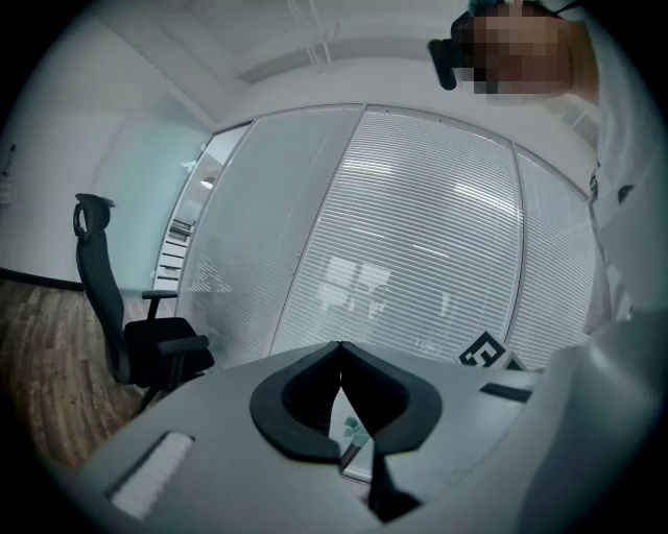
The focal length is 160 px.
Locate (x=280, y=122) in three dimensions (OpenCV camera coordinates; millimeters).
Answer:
(-492, -1285, 1089)

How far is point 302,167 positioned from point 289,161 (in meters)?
0.141

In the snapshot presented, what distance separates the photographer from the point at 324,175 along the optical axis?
0.862 m

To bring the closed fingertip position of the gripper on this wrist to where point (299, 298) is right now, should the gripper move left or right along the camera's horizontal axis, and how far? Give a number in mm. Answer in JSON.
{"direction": "left", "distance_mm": 190}

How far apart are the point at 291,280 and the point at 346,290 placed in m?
0.294

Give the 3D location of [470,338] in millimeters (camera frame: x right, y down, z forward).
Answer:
(590, 321, 528)

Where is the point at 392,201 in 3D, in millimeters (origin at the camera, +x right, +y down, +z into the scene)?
(285, -313, 721)

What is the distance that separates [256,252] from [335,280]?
52.9cm

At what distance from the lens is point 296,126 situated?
1.016 metres

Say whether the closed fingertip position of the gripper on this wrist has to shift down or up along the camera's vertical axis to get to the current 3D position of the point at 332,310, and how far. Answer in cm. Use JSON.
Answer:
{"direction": "down", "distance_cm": 15.9}

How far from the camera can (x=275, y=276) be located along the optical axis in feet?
2.755

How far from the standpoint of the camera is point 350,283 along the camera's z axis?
0.720 metres

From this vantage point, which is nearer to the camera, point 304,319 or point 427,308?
point 427,308

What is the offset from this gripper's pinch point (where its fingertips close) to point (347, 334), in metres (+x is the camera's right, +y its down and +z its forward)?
(0.047, 0.263, 0.575)

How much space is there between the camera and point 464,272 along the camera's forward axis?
1.905ft

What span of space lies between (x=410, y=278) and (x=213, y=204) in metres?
1.573

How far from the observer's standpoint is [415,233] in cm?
66.9

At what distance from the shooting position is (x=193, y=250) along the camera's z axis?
111.0cm

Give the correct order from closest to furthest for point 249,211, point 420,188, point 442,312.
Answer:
point 442,312, point 420,188, point 249,211

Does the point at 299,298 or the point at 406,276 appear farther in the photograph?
the point at 299,298

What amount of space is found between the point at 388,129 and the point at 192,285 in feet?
6.126

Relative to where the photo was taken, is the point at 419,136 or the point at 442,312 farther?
the point at 419,136

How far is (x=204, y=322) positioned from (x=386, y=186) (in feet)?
5.058

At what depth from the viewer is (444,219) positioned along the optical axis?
0.639m

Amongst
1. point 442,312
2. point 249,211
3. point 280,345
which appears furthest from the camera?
point 249,211

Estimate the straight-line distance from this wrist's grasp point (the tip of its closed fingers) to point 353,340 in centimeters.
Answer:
63.7

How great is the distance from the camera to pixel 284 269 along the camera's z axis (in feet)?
2.726
